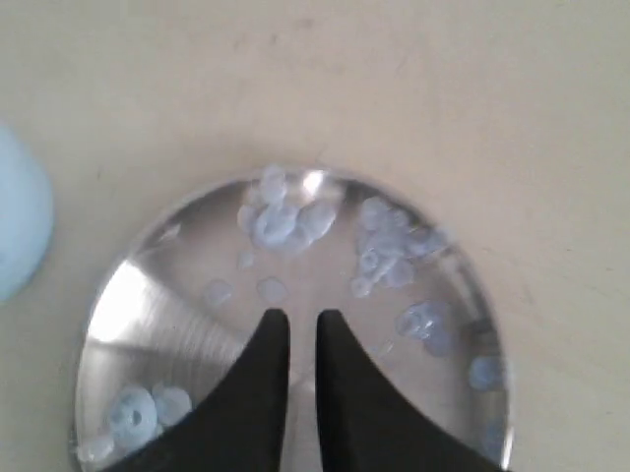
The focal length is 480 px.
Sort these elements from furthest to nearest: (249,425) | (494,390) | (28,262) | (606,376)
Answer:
1. (606,376)
2. (494,390)
3. (28,262)
4. (249,425)

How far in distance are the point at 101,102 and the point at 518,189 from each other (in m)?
0.232

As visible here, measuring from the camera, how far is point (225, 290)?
0.243m

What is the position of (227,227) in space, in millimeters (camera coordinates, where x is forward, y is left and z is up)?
(243, 43, -6)

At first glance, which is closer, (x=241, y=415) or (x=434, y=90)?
(x=241, y=415)

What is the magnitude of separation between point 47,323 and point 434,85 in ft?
0.783

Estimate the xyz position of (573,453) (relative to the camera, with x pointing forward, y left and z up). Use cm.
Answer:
(25.3, -13.4, -12.3)

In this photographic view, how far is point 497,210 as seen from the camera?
27.7 centimetres

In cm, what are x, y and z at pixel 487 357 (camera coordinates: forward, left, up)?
(24.7, -8.8, -7.2)

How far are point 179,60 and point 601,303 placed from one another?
0.878ft

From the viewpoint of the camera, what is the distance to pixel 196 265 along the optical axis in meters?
0.239

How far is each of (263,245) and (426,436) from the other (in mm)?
185

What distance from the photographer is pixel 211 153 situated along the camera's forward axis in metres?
0.253

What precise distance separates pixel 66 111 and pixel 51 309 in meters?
0.097

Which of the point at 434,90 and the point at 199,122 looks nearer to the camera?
the point at 199,122

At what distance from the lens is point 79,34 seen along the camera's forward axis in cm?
24.8

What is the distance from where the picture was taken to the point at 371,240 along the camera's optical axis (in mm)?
256

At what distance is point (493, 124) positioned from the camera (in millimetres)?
286

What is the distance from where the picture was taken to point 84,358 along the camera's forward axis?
0.711 feet

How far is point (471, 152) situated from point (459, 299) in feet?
0.282

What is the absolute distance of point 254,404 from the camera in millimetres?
77

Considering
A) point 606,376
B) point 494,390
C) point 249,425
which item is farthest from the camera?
point 606,376
